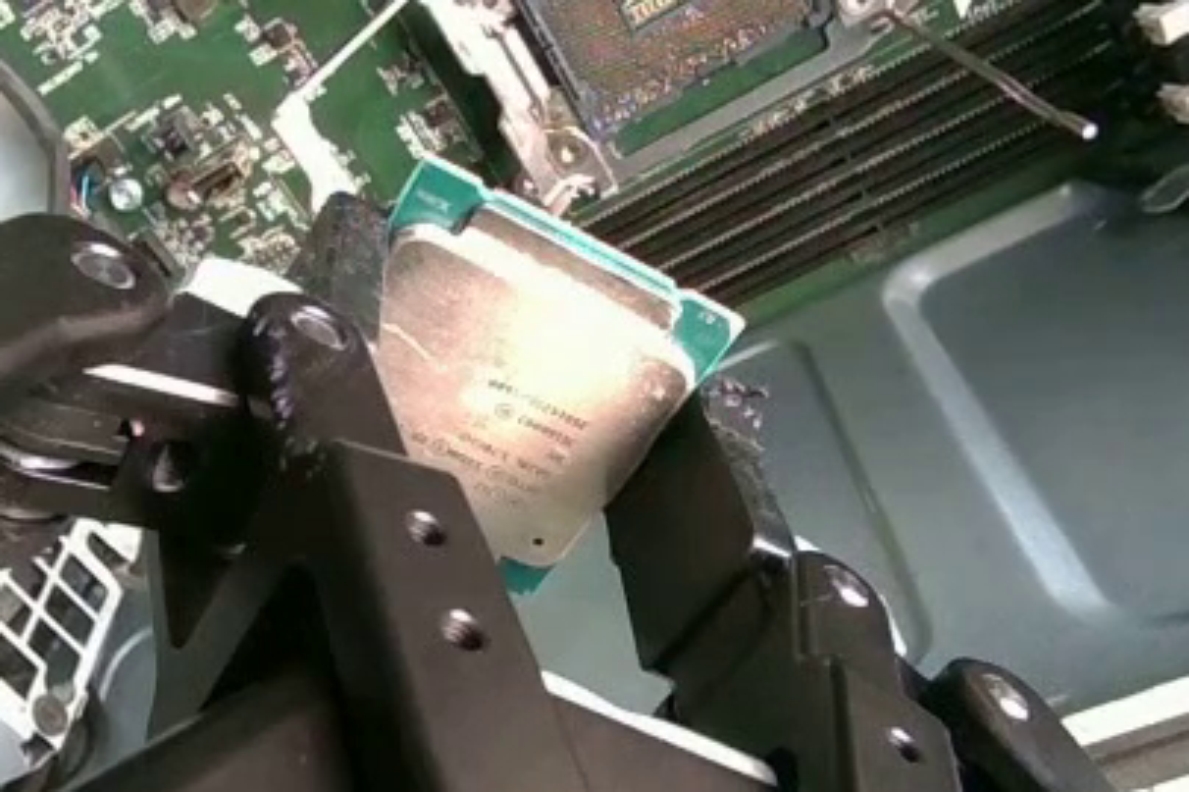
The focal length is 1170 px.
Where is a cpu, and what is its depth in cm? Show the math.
Position in the image: (537, 381)
Endpoints: (386, 261), (640, 462)
Size in pixels = √((640 - 386)² + (462 - 261)²) = 324 px
Physical size ≈ 4.2 cm
Depth = focal length · physical size / size in pixels = 1170 · 4.2 / 324 = 15.2 cm
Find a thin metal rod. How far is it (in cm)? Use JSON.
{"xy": [1010, 83], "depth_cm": 26.2}
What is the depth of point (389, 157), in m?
0.280
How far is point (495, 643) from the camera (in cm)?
8.2
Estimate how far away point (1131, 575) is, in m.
0.193
